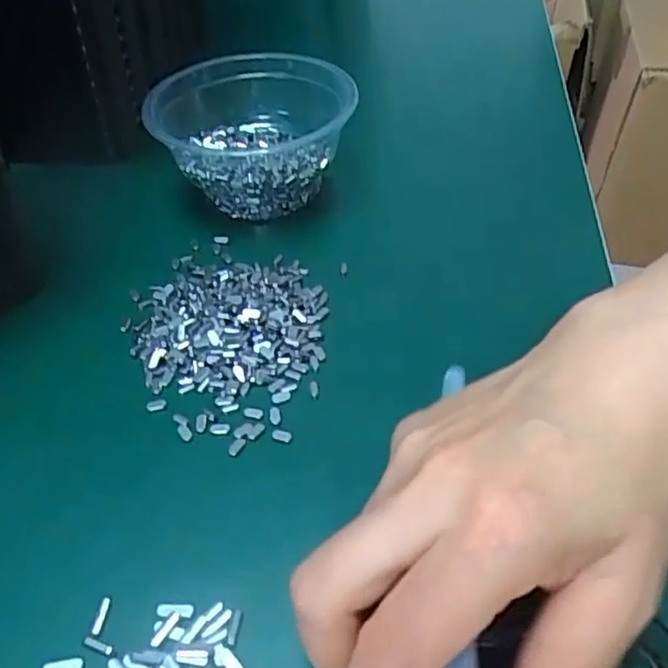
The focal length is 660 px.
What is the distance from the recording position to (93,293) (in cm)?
32.7

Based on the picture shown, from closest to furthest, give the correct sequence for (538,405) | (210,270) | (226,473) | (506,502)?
(506,502), (538,405), (226,473), (210,270)

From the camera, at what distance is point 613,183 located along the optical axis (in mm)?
1233

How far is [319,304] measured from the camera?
0.31m

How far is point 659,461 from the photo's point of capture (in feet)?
0.59

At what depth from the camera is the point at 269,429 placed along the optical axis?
0.26 m

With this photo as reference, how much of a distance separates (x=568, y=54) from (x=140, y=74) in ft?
4.38

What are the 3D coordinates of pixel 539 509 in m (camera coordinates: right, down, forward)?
(0.050, 0.043, 0.160)

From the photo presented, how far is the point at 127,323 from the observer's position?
12.25 inches

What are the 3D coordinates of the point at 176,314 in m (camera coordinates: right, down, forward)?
(-0.073, -0.009, 0.304)

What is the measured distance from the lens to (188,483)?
0.25 m

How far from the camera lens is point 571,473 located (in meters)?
0.17

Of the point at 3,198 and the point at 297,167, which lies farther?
the point at 297,167

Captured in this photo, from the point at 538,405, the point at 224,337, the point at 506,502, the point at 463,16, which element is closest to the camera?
the point at 506,502

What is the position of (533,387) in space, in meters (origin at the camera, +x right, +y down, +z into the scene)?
(0.060, 0.016, 0.196)

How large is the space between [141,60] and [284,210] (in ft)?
0.52

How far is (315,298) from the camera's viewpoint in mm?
315

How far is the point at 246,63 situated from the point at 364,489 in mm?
263

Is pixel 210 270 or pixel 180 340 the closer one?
pixel 180 340

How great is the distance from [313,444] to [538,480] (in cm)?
11.3

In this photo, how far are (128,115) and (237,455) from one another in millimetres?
235

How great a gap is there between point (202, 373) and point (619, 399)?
168 mm

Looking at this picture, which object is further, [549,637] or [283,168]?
[283,168]
